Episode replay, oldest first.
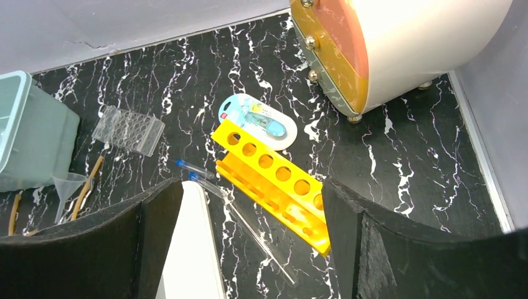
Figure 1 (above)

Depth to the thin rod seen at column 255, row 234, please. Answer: 441 millimetres
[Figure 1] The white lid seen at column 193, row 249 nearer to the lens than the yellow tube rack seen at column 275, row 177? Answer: no
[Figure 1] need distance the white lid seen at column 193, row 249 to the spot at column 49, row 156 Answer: 361 millimetres
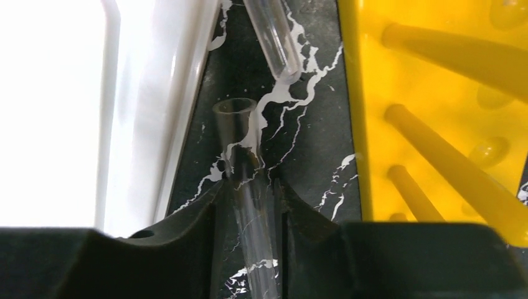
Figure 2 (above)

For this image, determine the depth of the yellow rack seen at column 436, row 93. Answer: 110 millimetres
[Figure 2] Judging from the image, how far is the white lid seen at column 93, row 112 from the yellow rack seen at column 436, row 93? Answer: 144 millimetres
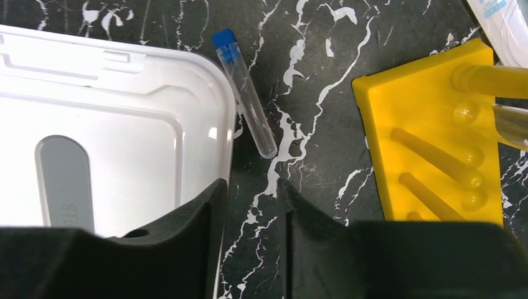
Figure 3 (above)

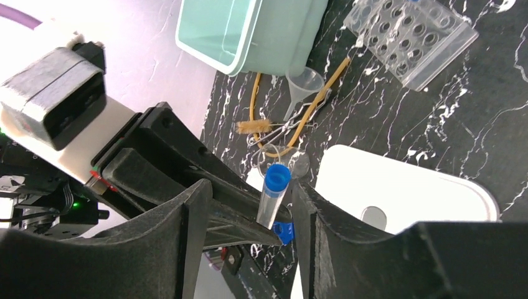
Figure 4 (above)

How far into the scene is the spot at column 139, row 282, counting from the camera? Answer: 61 millimetres
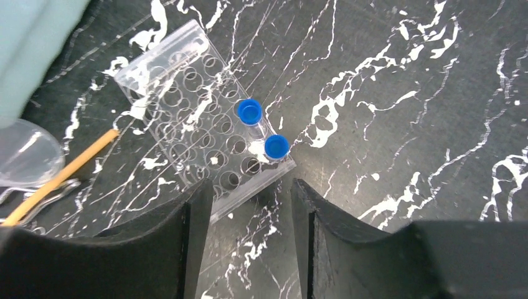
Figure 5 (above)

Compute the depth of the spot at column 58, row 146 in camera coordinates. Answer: 234 millimetres
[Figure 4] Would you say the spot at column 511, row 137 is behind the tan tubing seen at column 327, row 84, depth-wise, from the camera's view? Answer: no
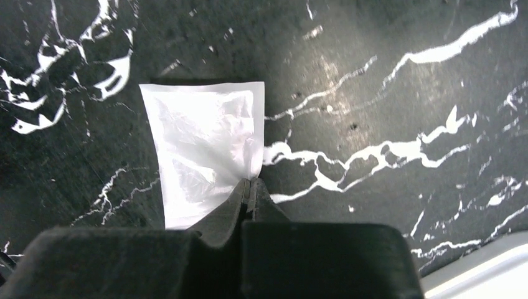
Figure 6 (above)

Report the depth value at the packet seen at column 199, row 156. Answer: 148 millimetres
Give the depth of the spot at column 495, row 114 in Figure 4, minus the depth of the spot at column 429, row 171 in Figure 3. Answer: 83 millimetres
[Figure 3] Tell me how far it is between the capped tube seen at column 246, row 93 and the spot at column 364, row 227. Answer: 148 millimetres
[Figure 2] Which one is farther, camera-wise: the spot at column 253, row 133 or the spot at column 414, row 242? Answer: the spot at column 253, row 133
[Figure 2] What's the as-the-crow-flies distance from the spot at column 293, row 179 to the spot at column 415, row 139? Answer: 70 millimetres
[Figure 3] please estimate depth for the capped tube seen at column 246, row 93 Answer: 176 millimetres
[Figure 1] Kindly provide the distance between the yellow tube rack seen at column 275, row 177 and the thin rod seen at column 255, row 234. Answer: 125 millimetres
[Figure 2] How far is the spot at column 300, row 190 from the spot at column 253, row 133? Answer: 46 millimetres
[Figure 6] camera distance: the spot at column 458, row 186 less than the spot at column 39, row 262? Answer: no
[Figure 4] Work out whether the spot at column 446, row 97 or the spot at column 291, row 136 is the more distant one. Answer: the spot at column 291, row 136
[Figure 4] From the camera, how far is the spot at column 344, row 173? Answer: 377 millimetres
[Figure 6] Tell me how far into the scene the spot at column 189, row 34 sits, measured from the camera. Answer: 127 millimetres
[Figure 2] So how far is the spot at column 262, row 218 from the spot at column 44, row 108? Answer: 118 millimetres
